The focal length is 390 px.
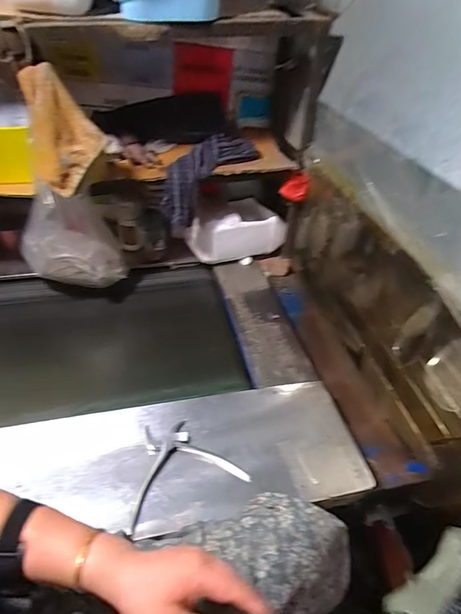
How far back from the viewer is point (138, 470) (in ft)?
2.08

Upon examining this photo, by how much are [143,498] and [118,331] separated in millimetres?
416

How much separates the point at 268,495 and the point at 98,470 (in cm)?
27.9

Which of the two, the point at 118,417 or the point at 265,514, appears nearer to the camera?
the point at 265,514

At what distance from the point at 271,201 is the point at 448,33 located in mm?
673

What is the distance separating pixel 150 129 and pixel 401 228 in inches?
30.97

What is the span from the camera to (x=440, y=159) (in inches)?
22.62

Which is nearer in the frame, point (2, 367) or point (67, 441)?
point (67, 441)

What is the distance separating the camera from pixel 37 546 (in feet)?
1.25

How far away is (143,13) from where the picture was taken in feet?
2.44

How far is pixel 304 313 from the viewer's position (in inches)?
41.36

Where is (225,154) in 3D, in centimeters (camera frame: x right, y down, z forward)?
(-1.4, -39.3, 100.6)

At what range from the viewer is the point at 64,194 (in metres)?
0.77

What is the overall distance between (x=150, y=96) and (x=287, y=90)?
1.171 ft

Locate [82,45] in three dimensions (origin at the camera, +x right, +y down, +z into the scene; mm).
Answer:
(-305, -538, 804)

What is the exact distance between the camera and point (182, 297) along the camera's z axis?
1.02m

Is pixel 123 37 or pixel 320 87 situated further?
pixel 320 87

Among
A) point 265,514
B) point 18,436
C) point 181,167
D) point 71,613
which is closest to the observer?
point 71,613

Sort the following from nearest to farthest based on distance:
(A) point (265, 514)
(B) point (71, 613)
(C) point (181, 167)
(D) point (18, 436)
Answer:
1. (B) point (71, 613)
2. (A) point (265, 514)
3. (D) point (18, 436)
4. (C) point (181, 167)

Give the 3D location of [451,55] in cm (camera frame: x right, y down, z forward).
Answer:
(34.3, -39.1, 60.6)

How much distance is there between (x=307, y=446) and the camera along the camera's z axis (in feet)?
2.25

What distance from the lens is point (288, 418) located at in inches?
28.44

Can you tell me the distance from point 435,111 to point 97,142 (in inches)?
22.47
